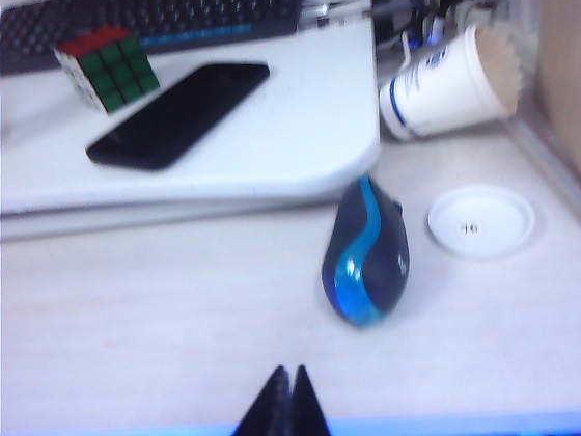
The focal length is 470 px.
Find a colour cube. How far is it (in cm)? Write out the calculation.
Location: (105, 69)
Edge pixels: (88, 33), (126, 104)
Apparent span = sqrt((126 - 88)^2 + (104 - 33)^2) = 81 px
Physical span ≈ 7.2 cm
Distance = focal length * physical span / apparent span = 470 * 7.2 / 81 = 41.8 cm
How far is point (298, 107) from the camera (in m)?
0.38
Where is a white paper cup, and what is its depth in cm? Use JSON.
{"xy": [451, 83], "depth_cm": 34.5}
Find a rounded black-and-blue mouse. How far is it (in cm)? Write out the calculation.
Location: (365, 251)
Edge pixels: (349, 324), (386, 194)
Apparent span = sqrt((386 - 349)^2 + (324 - 194)^2) = 135 px
Physical span ≈ 7.8 cm
Distance = focal length * physical span / apparent span = 470 * 7.8 / 135 = 27.2 cm
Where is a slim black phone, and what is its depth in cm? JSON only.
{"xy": [178, 114], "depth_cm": 38.4}
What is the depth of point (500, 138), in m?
0.39
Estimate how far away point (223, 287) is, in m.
0.32
